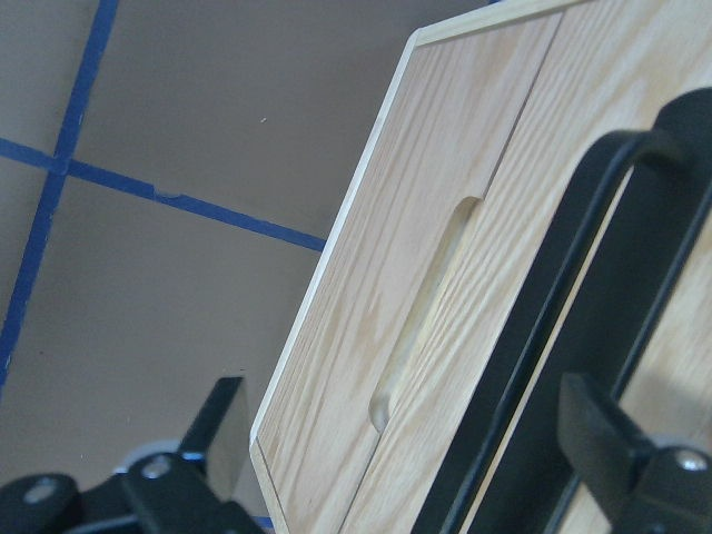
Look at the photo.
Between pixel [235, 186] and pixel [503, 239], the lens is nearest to pixel [503, 239].
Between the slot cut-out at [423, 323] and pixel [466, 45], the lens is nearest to the slot cut-out at [423, 323].
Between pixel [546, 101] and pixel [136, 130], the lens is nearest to pixel [546, 101].
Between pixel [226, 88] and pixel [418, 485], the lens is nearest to pixel [418, 485].
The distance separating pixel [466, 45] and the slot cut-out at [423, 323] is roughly 16.4 centimeters.
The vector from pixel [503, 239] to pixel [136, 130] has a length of 23.8 centimeters.
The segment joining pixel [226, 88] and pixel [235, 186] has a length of 6.4 centimeters.
